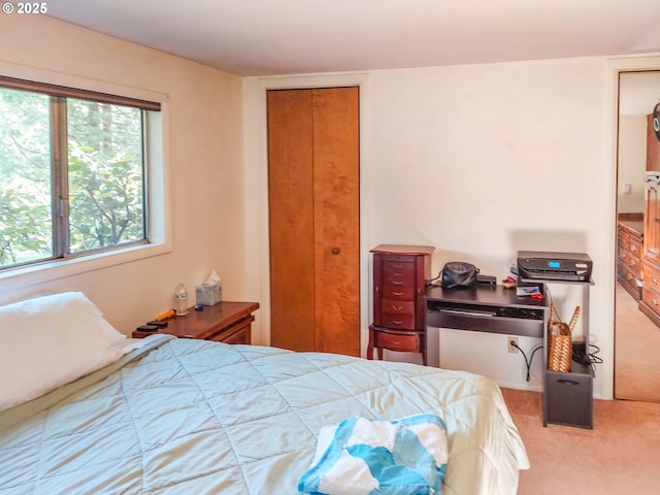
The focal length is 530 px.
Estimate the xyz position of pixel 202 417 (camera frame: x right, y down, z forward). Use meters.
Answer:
(-0.43, 0.57, 1.77)

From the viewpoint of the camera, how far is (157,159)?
3.20 metres

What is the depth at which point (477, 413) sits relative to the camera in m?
1.82

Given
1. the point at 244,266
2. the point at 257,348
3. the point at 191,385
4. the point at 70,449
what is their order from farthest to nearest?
the point at 244,266
the point at 257,348
the point at 191,385
the point at 70,449

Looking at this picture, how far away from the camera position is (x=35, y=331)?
1.96 metres

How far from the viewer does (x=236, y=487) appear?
1.40m

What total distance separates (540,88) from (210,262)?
100 inches

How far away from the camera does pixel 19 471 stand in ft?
4.82

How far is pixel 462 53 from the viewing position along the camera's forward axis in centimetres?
322

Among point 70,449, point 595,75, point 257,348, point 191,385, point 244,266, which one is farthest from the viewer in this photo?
point 244,266

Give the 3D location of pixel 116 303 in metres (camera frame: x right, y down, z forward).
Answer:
(-1.15, 0.30, 2.83)

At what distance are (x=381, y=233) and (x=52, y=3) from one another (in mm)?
2463

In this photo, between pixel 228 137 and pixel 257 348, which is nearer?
pixel 257 348

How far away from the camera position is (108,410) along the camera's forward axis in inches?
71.6

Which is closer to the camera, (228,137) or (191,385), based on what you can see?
(191,385)

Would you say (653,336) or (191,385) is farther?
(653,336)

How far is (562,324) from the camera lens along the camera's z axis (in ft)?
10.6

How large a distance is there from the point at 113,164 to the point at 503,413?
93.0 inches

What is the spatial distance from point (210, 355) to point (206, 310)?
101 centimetres

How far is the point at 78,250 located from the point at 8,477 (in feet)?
4.77

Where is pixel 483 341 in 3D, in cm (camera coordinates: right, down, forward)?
(109, 67, 375)

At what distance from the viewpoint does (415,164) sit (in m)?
3.79

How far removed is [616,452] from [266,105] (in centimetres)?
326
